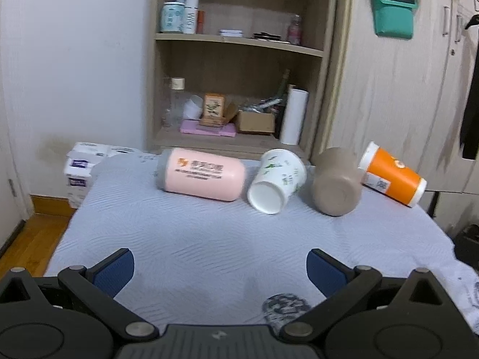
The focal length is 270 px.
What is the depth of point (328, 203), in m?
0.361
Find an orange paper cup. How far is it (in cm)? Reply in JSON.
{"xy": [387, 176], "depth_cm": 42.1}
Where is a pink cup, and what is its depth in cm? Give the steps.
Location: (184, 171)
Edge pixels: (158, 167), (244, 181)
Size in pixels = sqrt((244 - 158)^2 + (181 - 167)^2) = 87 px
Actual size ≈ 11.7 cm
Distance = focal length * actual size / size in pixels = 270 * 11.7 / 87 = 36.3 cm
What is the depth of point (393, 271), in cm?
27.7
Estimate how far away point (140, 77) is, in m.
1.024
